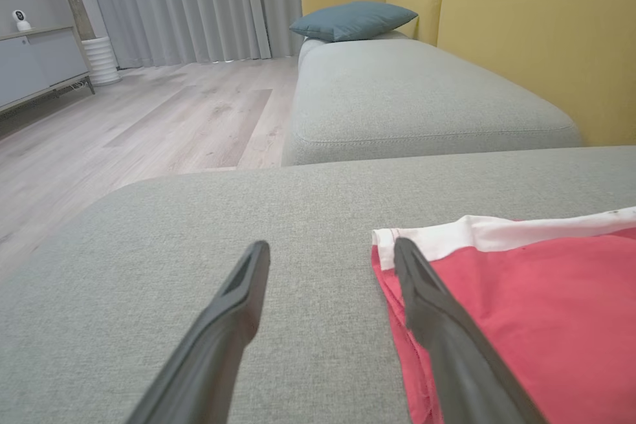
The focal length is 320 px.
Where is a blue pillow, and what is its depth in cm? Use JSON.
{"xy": [350, 20], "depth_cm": 144.5}
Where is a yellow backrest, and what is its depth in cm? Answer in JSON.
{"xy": [596, 52], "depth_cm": 56.8}
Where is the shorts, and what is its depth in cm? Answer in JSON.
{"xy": [563, 312], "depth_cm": 16.0}
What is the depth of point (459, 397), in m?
0.061
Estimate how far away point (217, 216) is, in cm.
30.7
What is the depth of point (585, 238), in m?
0.201
